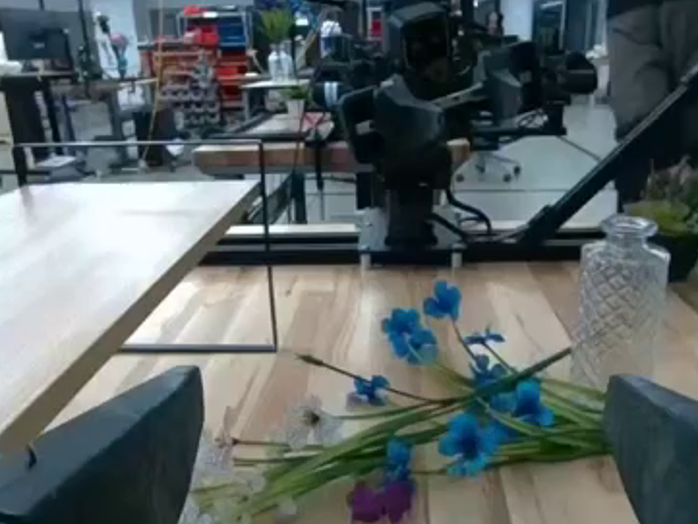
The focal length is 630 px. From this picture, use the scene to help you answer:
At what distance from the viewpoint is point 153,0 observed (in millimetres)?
4163

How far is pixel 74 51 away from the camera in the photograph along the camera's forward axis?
4.24 metres

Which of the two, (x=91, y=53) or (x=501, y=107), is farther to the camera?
(x=91, y=53)

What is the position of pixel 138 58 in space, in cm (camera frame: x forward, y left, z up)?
(426.2, 140.7, 135.1)

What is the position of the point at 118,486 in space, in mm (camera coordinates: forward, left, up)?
(75, 28, -27)

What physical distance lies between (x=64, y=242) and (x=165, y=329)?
25.1 cm

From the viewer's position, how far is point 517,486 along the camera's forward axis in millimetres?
377

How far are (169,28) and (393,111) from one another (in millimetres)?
4082

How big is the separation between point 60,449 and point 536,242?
0.73m

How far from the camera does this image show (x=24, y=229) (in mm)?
394

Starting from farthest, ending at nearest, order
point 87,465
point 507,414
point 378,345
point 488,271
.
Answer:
1. point 488,271
2. point 378,345
3. point 507,414
4. point 87,465

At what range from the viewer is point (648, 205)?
0.72 metres

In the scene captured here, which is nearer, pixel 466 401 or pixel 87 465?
pixel 87 465

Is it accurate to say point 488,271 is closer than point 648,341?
No

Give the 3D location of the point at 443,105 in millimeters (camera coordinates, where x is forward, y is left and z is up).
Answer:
(584, -87, 144)

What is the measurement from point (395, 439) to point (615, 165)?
0.53 m

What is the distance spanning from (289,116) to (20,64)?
3.02 meters

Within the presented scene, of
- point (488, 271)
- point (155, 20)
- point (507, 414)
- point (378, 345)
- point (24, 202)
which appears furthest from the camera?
point (155, 20)

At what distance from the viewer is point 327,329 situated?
588 millimetres

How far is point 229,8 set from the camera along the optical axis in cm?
414.5

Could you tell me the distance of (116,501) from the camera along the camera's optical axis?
0.245 feet

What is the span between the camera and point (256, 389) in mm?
492

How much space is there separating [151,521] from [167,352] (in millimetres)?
489
